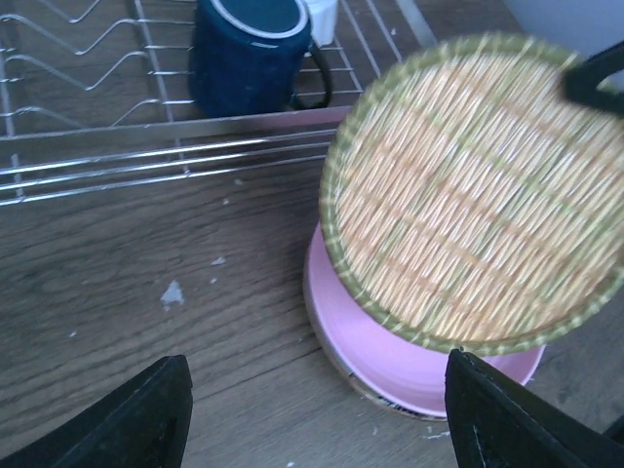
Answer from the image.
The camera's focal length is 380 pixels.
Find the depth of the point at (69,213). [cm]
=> About 28.2 cm.
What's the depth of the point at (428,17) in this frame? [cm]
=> About 52.8 cm.
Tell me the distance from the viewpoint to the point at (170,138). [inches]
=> About 12.3 in.
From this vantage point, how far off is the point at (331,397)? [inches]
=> About 11.5 in.
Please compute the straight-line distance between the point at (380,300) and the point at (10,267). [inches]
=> About 9.8 in.
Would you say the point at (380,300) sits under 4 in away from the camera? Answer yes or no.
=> No.
